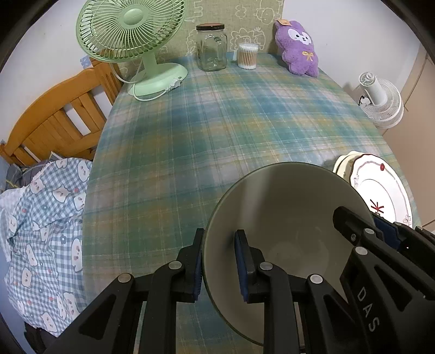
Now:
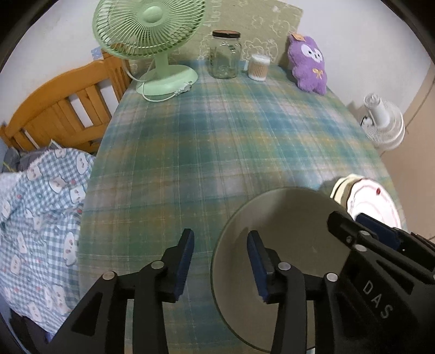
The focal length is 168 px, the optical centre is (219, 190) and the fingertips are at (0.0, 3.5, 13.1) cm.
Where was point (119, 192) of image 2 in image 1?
[117, 191]
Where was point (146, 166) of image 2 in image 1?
[141, 162]
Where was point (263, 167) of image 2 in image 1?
[259, 152]
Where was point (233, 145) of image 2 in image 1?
[226, 133]
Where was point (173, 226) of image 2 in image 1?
[171, 220]
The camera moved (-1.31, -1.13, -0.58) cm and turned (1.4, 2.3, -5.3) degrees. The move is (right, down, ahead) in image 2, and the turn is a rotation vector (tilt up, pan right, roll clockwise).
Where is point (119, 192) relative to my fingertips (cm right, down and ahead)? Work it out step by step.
Same point in image 1: (117, 191)
Lens distortion: too large to triangulate
Depth by eye ~ 22.0 cm
Right of the camera ~ -15.0 cm
Down from the camera ~ 0.3 cm
From the fingertips = (right, down, depth) - fingertips = (-15.0, 0.3, 22.0) - (0.0, 3.5, 13.1) = (-15.0, -3.2, 8.9) cm
Between the fingers? no
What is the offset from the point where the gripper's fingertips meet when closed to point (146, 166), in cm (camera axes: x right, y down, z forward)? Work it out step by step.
Same point in image 1: (141, 162)
Lens distortion: too large to triangulate
Depth by eye ~ 24.3 cm
Right of the camera ~ -11.5 cm
Down from the camera ~ -3.8 cm
From the fingertips = (right, down, depth) - fingertips = (-11.5, -3.8, 24.3) - (0.0, 3.5, 13.1) = (-11.5, -7.3, 11.2) cm
Between the fingers? no
